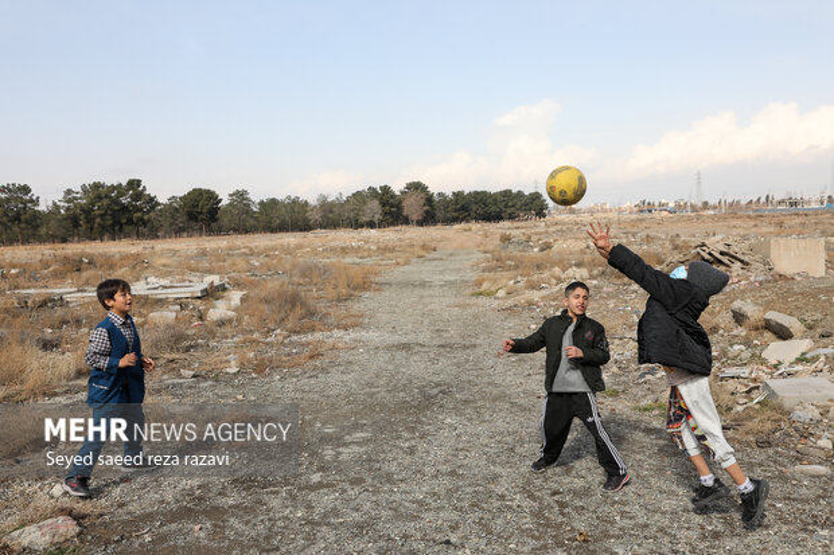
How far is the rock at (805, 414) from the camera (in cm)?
503.1
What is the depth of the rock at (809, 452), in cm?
443.0
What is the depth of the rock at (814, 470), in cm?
407.4
